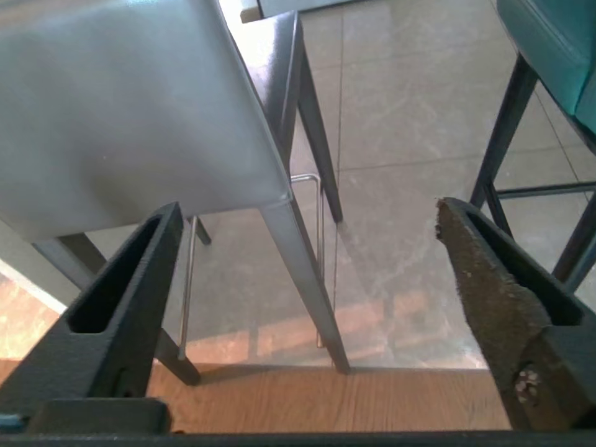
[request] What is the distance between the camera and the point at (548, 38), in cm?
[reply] 44.6 centimetres.
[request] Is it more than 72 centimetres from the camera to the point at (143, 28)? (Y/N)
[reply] N.
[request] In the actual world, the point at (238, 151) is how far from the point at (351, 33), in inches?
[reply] 61.6 inches.
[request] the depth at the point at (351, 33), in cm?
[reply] 174.9 centimetres.
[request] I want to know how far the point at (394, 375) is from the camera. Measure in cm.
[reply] 82.4 centimetres.
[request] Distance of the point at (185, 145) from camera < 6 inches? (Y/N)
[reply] N.
